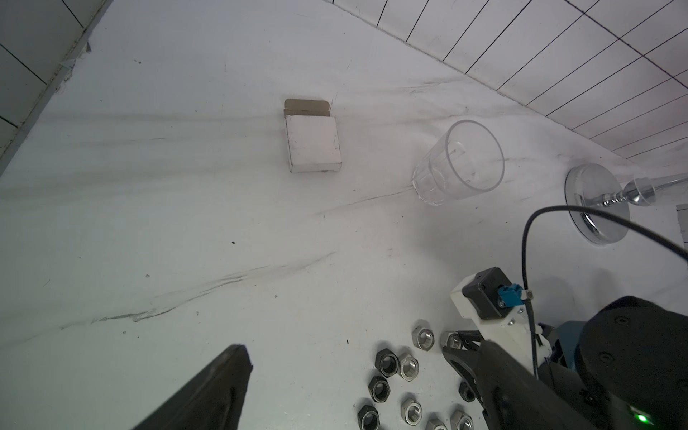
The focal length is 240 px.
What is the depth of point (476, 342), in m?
0.289
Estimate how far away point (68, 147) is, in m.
0.229
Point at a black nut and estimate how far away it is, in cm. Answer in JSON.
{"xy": [385, 359], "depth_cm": 27.9}
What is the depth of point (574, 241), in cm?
43.2
